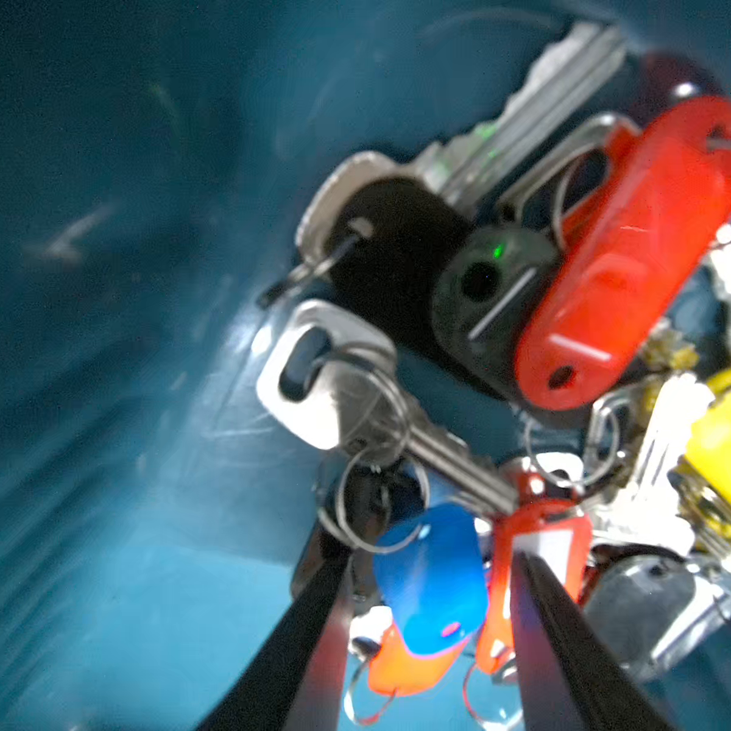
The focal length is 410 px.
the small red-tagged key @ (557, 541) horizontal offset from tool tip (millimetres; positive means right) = +27
